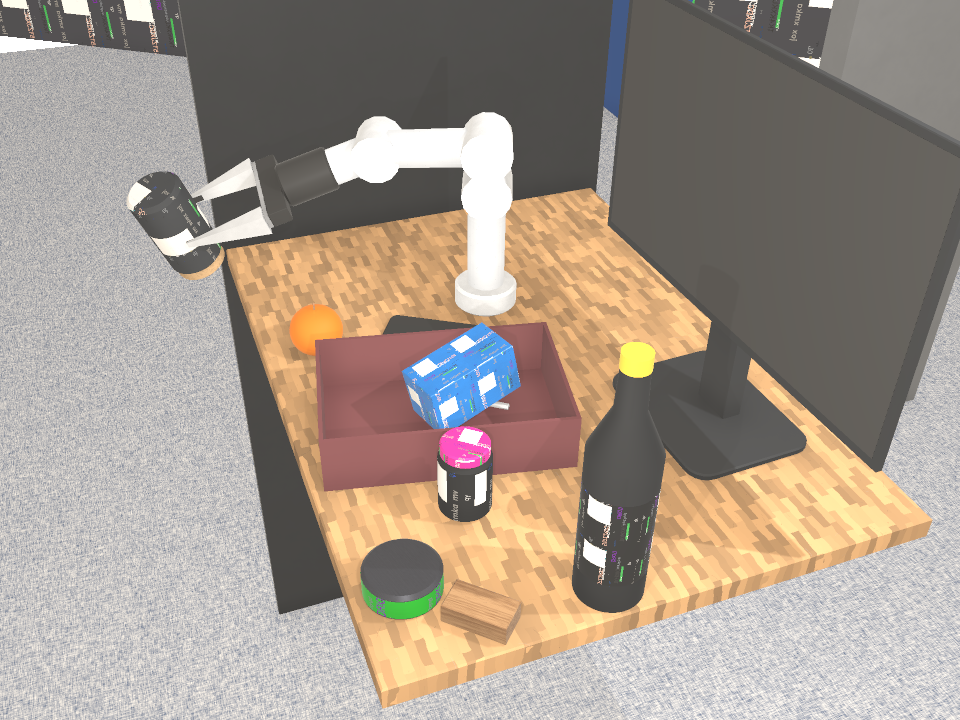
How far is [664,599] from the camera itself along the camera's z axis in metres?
1.033

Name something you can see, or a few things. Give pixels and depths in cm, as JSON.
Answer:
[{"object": "jar", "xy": [174, 224], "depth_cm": 136.8}, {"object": "box", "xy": [462, 378], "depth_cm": 118.9}]

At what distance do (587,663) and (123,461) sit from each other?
1261mm

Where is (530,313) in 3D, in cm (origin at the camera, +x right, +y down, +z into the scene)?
(7.4, -6.8, 146.0)

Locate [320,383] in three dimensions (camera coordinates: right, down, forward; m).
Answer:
(-0.191, 0.028, 1.198)

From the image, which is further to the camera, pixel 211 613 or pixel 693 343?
pixel 211 613

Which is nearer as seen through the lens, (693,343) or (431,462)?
(431,462)

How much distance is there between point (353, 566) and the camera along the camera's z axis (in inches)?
41.92

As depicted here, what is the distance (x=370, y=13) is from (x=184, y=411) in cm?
149.7

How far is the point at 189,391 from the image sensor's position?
8.970 feet

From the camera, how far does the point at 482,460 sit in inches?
42.10

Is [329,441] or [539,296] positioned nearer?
[329,441]

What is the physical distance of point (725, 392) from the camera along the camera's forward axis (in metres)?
1.234

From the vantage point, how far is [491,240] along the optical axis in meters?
1.396

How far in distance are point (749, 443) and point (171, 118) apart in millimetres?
3610

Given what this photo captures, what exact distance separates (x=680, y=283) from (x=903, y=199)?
398 mm

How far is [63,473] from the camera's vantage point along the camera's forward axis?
8.091 ft

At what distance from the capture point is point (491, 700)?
195.9cm
